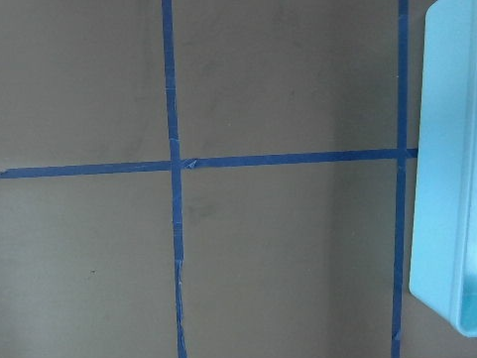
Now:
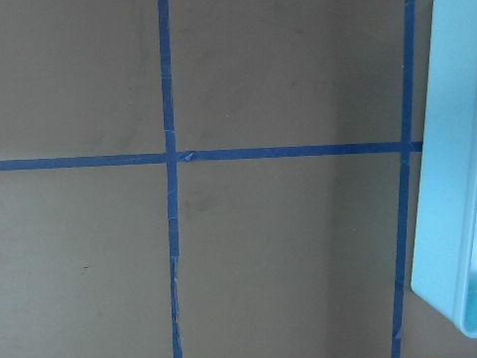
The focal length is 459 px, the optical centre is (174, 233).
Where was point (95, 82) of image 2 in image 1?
[103, 93]
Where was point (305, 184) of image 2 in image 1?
[305, 190]
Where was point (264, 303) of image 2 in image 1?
[266, 306]
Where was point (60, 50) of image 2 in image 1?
[69, 62]
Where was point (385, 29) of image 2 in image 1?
[380, 41]
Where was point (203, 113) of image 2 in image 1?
[206, 122]
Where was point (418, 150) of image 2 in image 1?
[414, 156]
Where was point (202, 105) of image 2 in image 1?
[205, 115]
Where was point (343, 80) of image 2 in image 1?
[340, 90]
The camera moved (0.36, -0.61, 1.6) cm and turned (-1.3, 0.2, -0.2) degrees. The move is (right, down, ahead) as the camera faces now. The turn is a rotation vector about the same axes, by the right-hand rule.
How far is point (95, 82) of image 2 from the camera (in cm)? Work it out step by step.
Match in image 1: (103, 93)
Lens distortion: small
With the camera's turn undone = (103, 93) rotated by (1.3, -0.2, 0.2) degrees = (101, 81)
Disparity in x = 101 − 95 = 6 px, too small to triangulate
Estimated depth ≈ 45.0 cm
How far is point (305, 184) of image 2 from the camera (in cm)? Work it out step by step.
Match in image 1: (305, 190)
Lens distortion: small
With the camera's turn undone = (305, 190) rotated by (1.3, -0.2, 0.2) degrees = (304, 180)
Disparity in y = 180 − 184 = -4 px, too small to triangulate
Estimated depth ≈ 47.1 cm
